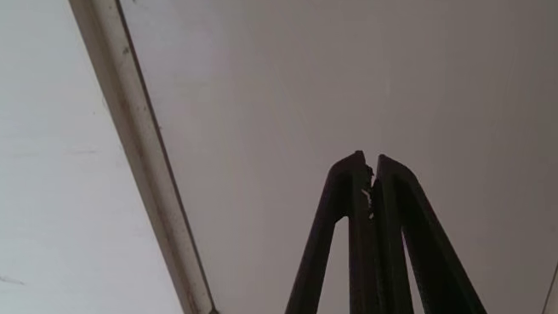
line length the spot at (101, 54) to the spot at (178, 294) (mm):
353
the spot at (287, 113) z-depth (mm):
622
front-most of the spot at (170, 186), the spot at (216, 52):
spot at (216, 52)
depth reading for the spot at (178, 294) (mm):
771
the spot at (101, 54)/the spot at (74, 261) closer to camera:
spot at (101, 54)
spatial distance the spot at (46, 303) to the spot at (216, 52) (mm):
461
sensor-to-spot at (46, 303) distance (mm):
793
